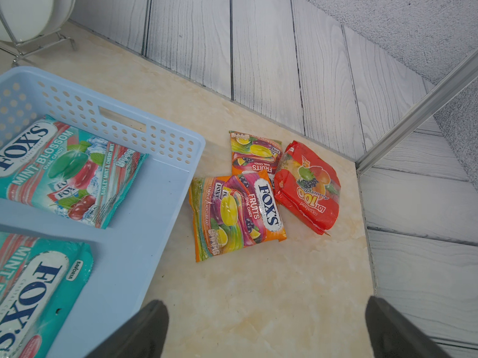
For alignment with the teal bag near (30, 273), is a rightward move of the end effector required? Answer yes or no.
no
Tell me the distance from the viewpoint to the teal bag near (30, 273). Report lengths in m.
roughly 0.222 meters
Camera distance of the upended orange bag near (306, 181)? Report lengths in m.
roughly 0.419 meters
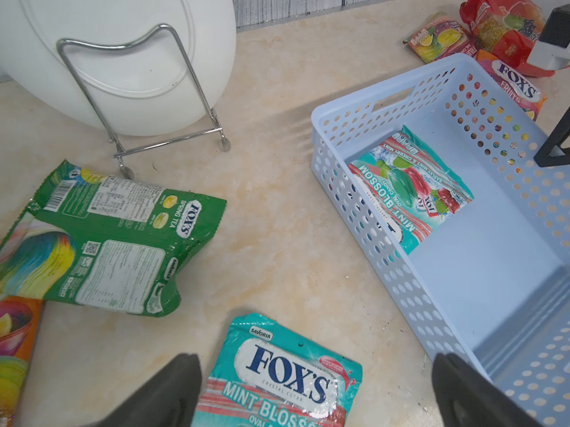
For alignment with the teal candy bag near (281, 383), is a rightward move of the end effector required? Answer yes or no.
no
Tell me the distance from the viewpoint to the green bag near (102, 238). Report lengths in m.
roughly 0.245 meters
Camera distance of the basket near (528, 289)? Report lengths in m.
roughly 0.310 meters
